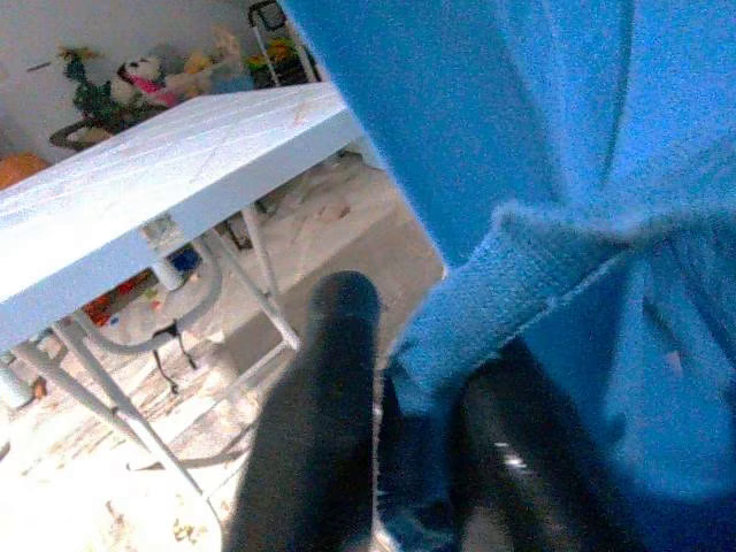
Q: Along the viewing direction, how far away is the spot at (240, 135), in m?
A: 0.633 meters
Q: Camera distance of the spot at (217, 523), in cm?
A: 88.3 centimeters
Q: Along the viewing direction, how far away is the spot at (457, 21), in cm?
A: 11.9 centimeters
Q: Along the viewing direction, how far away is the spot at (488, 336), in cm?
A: 6.1 centimeters
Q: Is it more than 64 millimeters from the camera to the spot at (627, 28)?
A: yep
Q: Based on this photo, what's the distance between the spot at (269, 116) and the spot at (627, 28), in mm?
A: 621 millimeters
